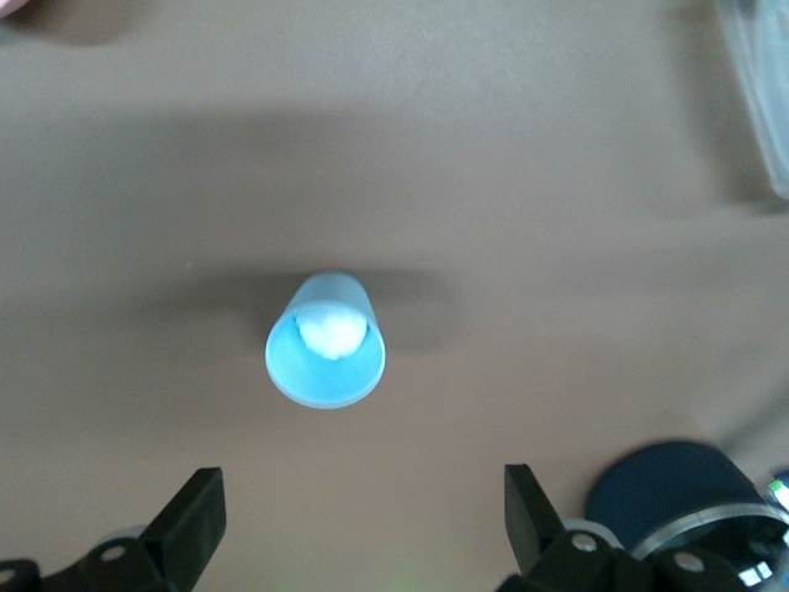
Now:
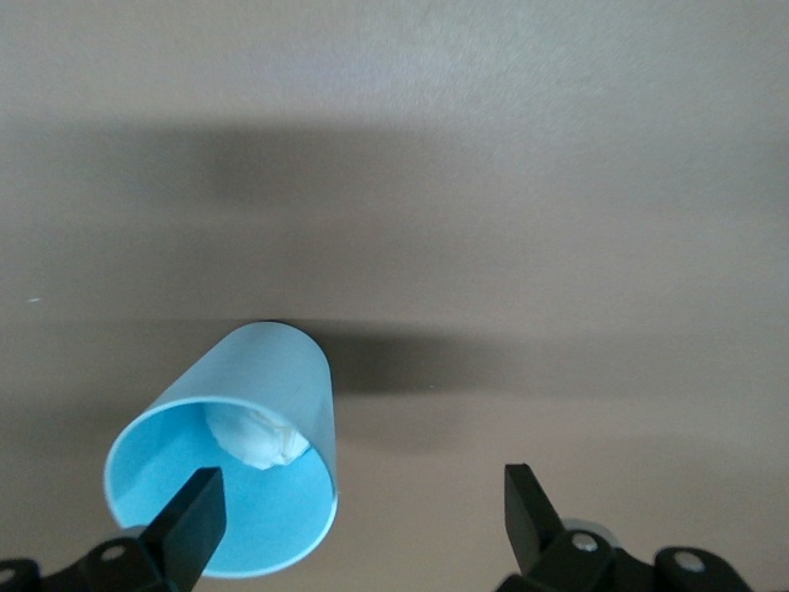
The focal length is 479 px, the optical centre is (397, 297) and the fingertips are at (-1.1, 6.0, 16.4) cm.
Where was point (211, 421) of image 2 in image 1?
[303, 331]
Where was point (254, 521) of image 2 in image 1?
[333, 378]
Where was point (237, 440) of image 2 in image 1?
[319, 339]
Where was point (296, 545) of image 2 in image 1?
[363, 382]
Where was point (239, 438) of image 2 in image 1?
[321, 335]
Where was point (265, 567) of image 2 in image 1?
[344, 397]
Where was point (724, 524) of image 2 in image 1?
[621, 396]
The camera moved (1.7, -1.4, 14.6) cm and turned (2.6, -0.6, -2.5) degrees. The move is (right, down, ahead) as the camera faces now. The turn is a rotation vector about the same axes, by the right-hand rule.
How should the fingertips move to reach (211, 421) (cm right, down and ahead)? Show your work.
In image 1: (303, 331)
Lens distortion: small
With the camera's turn undone = (303, 331) rotated by (-2.6, 0.6, 2.5) degrees = (306, 349)
Shift in x = 306 - 211 = 95 px
Pixels from centre = 306 - 397 = -91 px
Depth = (focal length * move right - pixels from centre * move ahead) / shift = (479 * 1.7 - (-91) * 14.6) / 95 = (814.3 - (-1328.6)) / 95 = 2142.9 / 95 = 22.6 cm
Right of the camera = (x - centre x) * depth / focal length = (211 - 397) * 22.6 / 479 = -8.8 cm
Down from the camera = (y - centre y) * depth / focal length = (421 - 297) * 22.6 / 479 = 5.9 cm
Offset = (right, down, depth) - fingertips = (-8.8, 5.9, 22.6) - (-1.1, 6.0, 16.4) = (-7.7, -0.1, 6.2) cm
Would closing now pinch that exact spot? no
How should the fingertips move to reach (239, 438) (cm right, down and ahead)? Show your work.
In image 1: (321, 335)
Lens distortion: small
With the camera's turn undone = (321, 335) rotated by (-2.6, 0.6, 2.5) degrees = (324, 354)
Shift in x = 324 - 239 = 85 px
Pixels from centre = 324 - 397 = -73 px
Depth = (focal length * move right - pixels from centre * move ahead) / shift = (479 * 1.7 - (-73) * 14.6) / 85 = (814.3 - (-1065.8)) / 85 = 1880.1 / 85 = 22.1 cm
Right of the camera = (x - centre x) * depth / focal length = (239 - 397) * 22.1 / 479 = -7.3 cm
Down from the camera = (y - centre y) * depth / focal length = (438 - 297) * 22.1 / 479 = 6.5 cm
Offset = (right, down, depth) - fingertips = (-7.3, 6.5, 22.1) - (-1.1, 6.0, 16.4) = (-6.2, 0.5, 5.7) cm
Would closing now pinch that exact spot? no
